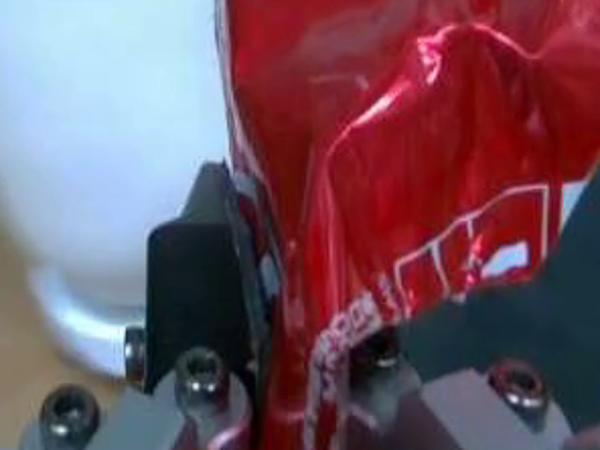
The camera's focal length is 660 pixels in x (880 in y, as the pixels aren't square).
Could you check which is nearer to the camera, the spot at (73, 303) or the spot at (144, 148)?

Should be the spot at (144, 148).

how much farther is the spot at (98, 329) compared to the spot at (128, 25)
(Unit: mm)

I'd say 182 mm.

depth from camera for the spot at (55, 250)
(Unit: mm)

The camera is 664 mm from the spot at (55, 250).

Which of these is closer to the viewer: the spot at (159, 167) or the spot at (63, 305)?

Going with the spot at (159, 167).

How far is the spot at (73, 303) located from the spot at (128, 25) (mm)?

About 312 mm apart.

